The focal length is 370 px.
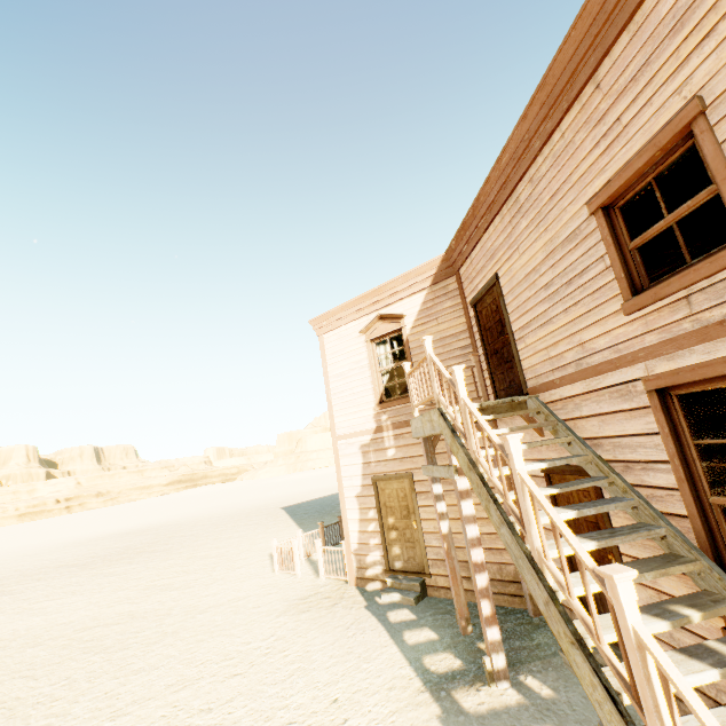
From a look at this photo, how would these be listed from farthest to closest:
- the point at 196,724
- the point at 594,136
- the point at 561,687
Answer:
the point at 196,724, the point at 561,687, the point at 594,136

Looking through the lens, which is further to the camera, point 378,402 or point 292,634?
point 378,402

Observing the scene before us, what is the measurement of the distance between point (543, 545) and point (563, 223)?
12.2ft

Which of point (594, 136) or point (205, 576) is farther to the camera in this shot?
point (205, 576)

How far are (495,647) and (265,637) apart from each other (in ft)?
15.1

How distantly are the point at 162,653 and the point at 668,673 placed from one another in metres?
8.52

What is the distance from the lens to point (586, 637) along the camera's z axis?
9.10 feet

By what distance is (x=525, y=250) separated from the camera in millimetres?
5452

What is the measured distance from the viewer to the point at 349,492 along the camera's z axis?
31.1 feet

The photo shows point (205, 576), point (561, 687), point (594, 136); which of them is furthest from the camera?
point (205, 576)

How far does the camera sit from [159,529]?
26731mm

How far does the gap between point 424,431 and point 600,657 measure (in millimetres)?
3554

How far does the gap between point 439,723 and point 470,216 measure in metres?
7.38

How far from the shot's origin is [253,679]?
18.9 ft

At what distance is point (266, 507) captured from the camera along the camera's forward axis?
98.6 ft

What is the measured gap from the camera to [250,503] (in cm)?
3650

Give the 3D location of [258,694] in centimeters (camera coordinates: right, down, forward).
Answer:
(-152, 482, 536)

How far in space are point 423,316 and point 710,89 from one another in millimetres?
5933

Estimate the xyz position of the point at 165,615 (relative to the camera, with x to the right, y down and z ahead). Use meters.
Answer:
(-4.91, 6.28, 9.15)

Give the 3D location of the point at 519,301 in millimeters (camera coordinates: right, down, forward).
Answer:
(2473, -970, 5779)

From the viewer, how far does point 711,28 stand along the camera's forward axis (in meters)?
2.76

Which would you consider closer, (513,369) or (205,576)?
(513,369)

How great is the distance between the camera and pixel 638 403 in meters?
3.83
